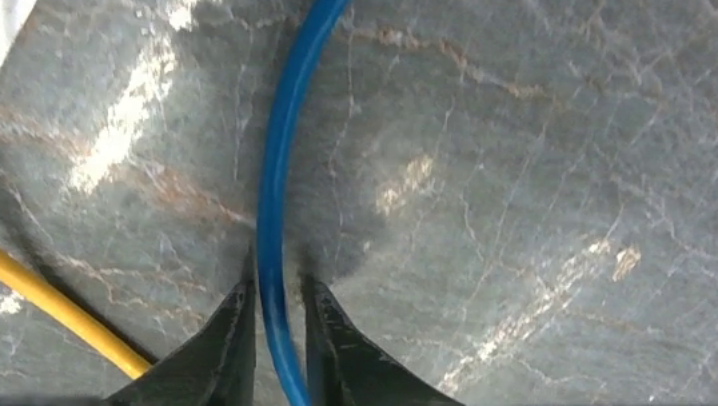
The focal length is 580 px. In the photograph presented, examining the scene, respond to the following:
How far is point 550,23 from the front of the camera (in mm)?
126

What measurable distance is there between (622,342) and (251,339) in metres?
0.108

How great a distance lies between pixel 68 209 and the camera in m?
0.131

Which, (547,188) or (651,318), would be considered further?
(651,318)

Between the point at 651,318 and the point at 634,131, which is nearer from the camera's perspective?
the point at 634,131

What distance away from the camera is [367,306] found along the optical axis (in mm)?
153

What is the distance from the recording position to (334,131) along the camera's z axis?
0.428ft

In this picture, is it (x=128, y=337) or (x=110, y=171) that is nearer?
(x=110, y=171)

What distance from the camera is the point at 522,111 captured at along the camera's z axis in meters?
0.134

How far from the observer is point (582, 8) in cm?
12.6

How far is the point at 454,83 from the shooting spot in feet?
0.424

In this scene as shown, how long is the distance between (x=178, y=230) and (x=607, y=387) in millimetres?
131

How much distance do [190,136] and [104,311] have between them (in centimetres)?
5.5

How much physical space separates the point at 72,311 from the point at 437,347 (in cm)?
9.8

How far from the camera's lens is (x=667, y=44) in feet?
0.432

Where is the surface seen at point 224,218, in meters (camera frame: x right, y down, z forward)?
(-0.032, 0.004, 0.136)

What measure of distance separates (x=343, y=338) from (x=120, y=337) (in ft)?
0.252

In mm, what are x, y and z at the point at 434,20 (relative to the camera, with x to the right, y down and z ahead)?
(15, -37, 123)

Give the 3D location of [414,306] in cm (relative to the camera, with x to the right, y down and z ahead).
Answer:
(1.4, 2.7, 15.5)

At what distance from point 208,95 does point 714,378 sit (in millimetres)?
164

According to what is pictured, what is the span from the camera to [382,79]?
12.7 centimetres
